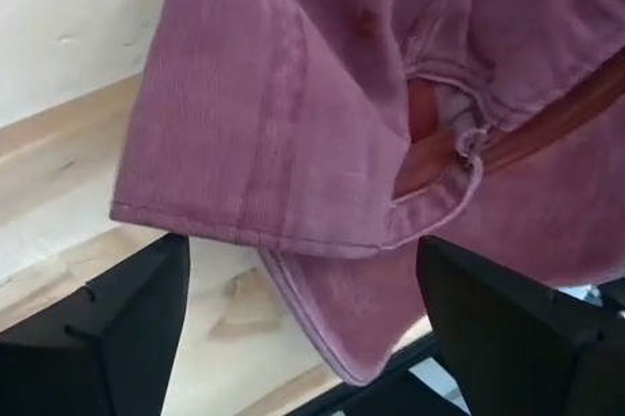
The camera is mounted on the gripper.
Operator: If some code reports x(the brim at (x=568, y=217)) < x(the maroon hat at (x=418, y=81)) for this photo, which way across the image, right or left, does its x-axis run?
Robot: left
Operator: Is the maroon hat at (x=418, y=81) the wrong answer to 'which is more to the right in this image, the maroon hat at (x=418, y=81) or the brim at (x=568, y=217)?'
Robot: yes
